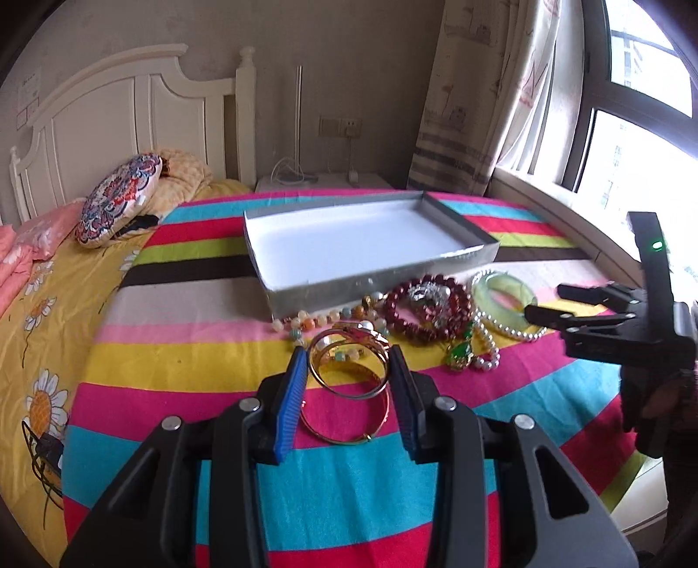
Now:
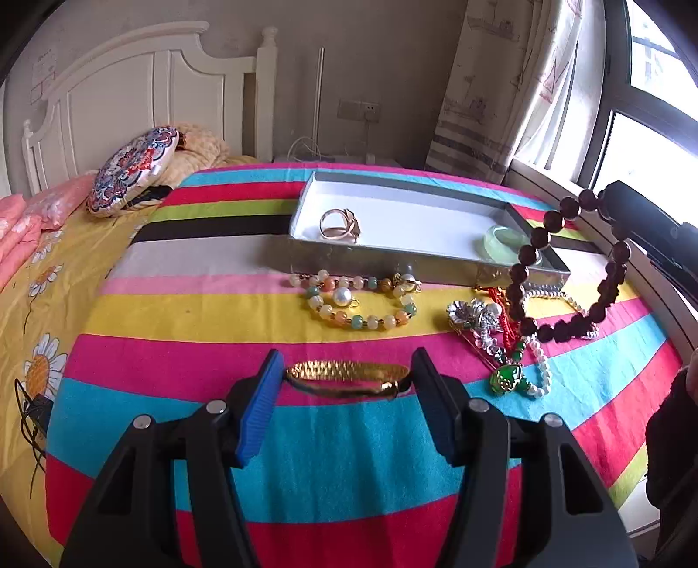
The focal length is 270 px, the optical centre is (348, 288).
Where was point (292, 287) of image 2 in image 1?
[275, 332]
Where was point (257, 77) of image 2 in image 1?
[237, 98]
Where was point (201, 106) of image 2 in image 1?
[183, 131]
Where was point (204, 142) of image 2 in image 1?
[187, 167]
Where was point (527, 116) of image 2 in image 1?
[508, 123]
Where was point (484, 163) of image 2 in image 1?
[466, 173]
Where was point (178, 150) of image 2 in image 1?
[162, 177]
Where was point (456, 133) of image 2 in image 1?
[437, 144]
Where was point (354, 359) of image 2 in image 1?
[335, 403]
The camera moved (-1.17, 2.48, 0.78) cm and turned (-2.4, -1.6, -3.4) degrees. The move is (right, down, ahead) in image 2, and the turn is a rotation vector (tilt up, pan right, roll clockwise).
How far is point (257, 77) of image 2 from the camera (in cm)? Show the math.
Same point in image 1: (237, 98)
Lens distortion: too large to triangulate
Estimated depth ≈ 72.9 cm
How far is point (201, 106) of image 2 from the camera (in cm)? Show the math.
Same point in image 1: (183, 131)
Lens distortion: too large to triangulate
Estimated depth ≈ 76.0 cm
